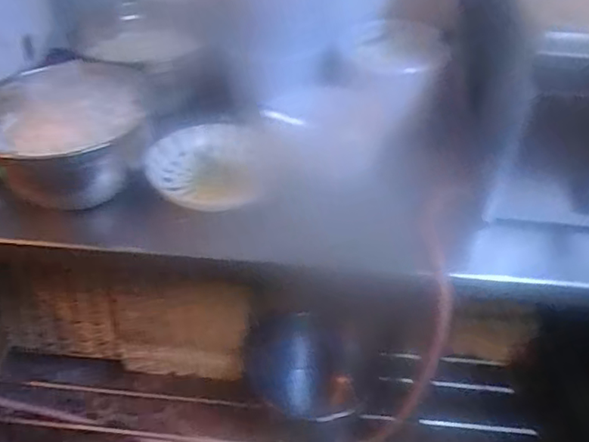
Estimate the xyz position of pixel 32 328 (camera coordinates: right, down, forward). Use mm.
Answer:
(-598, 246, 1281)

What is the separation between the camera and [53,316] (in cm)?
125.6

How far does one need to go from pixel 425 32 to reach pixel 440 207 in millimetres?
373

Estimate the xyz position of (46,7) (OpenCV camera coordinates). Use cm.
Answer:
(-48.7, -41.9, 110.5)

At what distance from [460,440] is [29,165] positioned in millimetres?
1007

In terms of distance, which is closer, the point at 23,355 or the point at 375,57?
the point at 375,57

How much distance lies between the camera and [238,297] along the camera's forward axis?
1184mm

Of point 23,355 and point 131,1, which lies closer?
point 131,1

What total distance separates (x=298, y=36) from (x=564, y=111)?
0.587m

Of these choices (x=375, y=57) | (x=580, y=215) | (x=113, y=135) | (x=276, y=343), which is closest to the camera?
(x=113, y=135)

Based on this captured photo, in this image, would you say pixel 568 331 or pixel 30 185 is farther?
pixel 568 331

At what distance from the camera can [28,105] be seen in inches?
33.81

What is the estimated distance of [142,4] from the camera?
1.106 meters

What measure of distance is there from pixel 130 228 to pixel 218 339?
1.327 feet

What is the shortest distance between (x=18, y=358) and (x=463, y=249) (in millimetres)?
1078

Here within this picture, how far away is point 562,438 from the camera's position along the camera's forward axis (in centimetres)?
124.5

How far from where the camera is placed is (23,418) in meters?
1.213

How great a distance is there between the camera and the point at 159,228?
942 mm

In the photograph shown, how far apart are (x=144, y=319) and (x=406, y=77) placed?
0.725m

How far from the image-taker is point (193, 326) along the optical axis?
1233mm

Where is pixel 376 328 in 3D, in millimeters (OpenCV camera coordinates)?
(173, 228, 1236)

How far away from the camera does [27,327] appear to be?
1.276m

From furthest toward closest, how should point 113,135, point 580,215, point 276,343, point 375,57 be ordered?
point 276,343 > point 375,57 > point 580,215 > point 113,135
